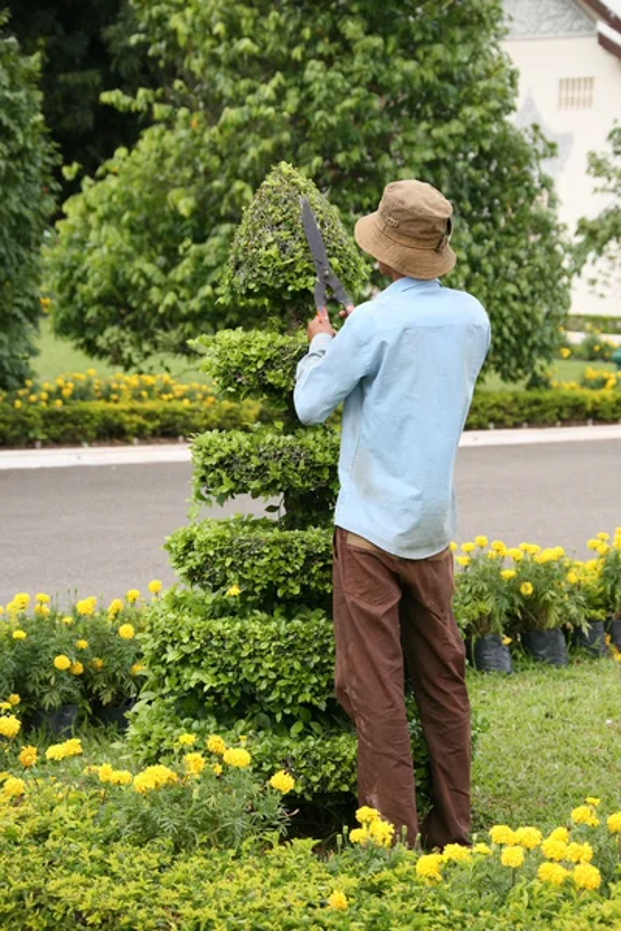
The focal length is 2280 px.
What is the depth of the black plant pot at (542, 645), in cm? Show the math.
Edge pixels: (522, 645), (567, 645)
Real span ≈ 21.5 cm
Span in the image = 567 − 522 = 45 px
Distance = focal length × real span ÷ span in the image = 2280 × 21.5 ÷ 45 = 1089.3 cm
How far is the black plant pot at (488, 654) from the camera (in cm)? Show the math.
Edge pixels: (470, 654), (511, 654)
Real span ≈ 19.0 cm
Span in the image = 511 − 470 = 41 px
Distance = focal length × real span ÷ span in the image = 2280 × 19.0 ÷ 41 = 1056.6 cm
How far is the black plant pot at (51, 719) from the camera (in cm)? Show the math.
Edge pixels: (24, 726), (78, 718)
Real span ≈ 20.9 cm
Span in the image = √((78 − 24)² + (726 − 718)²) = 55 px
Distance = focal length × real span ÷ span in the image = 2280 × 20.9 ÷ 55 = 866.4 cm
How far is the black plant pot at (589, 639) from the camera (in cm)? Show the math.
Edge pixels: (592, 621), (592, 657)
Real span ≈ 17.7 cm
Span in the image = 657 − 621 = 36 px
Distance = focal length × real span ÷ span in the image = 2280 × 17.7 ÷ 36 = 1121.0 cm
